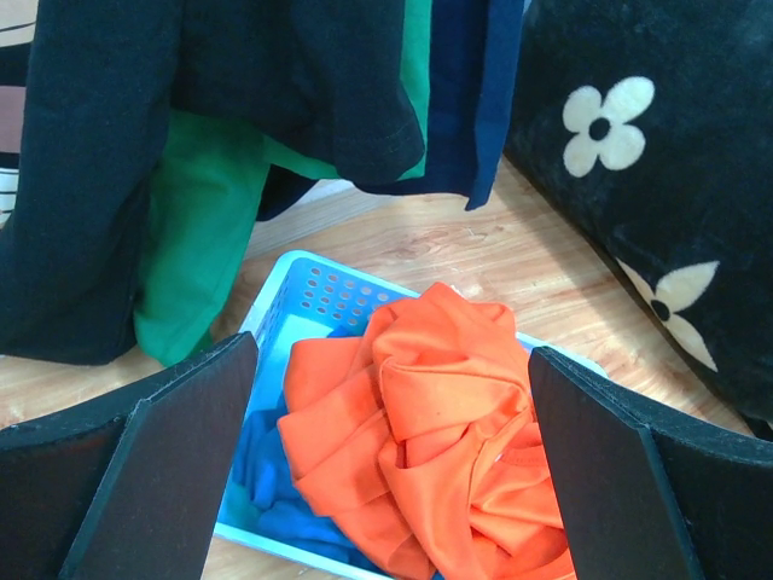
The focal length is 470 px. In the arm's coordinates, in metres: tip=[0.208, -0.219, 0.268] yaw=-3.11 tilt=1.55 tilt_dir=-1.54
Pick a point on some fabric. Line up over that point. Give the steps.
Fabric: pixel (425, 464)
Going straight down, the gripper lands at: (302, 501)
Offset right in the image ≈ 0.058 m
Offset up in the image ≈ 0.011 m
Image right, in the arm's axes = (cos(yaw), sin(yaw)) = (cos(-3.11), sin(-3.11)) = (-1.000, -0.032)
Image up, in the arm's axes = (-sin(yaw), cos(yaw)) = (0.032, -1.000)
Move = offset right · image right + offset up · image up = 0.058 · (-1.000, -0.032) + 0.011 · (0.032, -1.000) = (-0.058, -0.013) m
New position = tip + move = (0.208, -0.219) + (-0.058, -0.013) = (0.150, -0.232) m
Distance to move = √((-0.058)² + (-0.013)²) = 0.059 m
Lined up already (within 0.02 m)? 0.059 ≥ 0.02, so no
